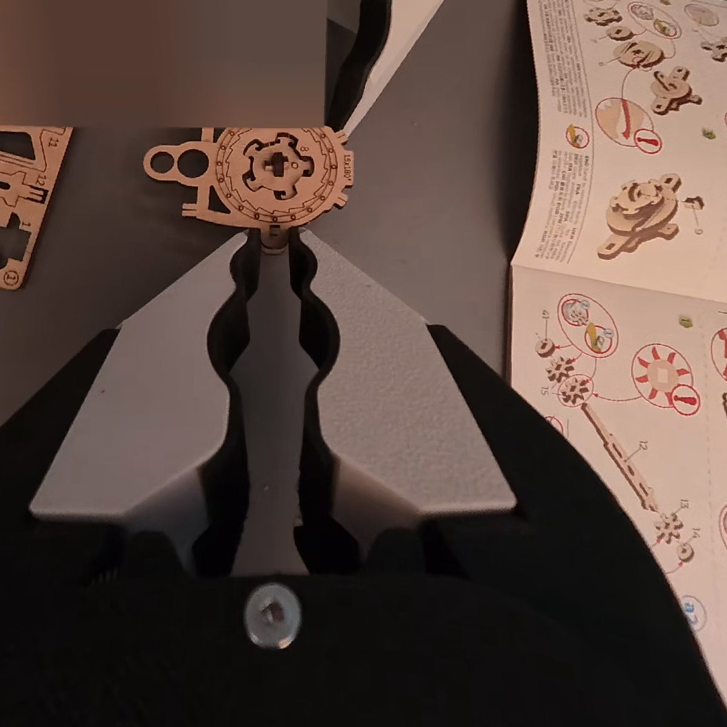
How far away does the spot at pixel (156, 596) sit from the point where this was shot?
0.054 m.
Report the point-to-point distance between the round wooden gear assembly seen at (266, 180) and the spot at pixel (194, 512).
0.110 m.
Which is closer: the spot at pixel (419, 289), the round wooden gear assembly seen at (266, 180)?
The round wooden gear assembly seen at (266, 180).
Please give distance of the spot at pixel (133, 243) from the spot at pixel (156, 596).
0.132 m.
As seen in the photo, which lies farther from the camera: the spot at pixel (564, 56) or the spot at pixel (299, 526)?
The spot at pixel (564, 56).
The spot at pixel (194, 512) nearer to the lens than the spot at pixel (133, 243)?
Yep.
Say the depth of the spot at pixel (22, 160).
0.135 m.
